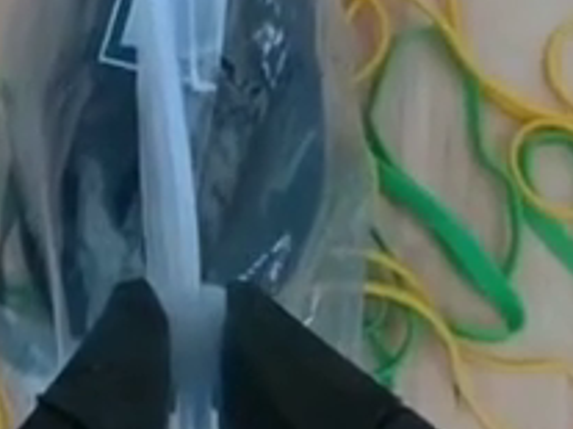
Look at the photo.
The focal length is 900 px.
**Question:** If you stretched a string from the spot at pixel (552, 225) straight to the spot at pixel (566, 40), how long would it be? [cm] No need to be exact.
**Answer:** 5 cm.

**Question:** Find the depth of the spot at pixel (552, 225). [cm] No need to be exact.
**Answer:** 27 cm.

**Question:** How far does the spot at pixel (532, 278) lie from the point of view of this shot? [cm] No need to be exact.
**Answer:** 27 cm.

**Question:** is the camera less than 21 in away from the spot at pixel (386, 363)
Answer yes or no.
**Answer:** Yes.

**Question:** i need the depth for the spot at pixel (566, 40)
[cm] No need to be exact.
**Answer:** 28 cm.

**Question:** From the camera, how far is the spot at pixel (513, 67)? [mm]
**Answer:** 270 mm.

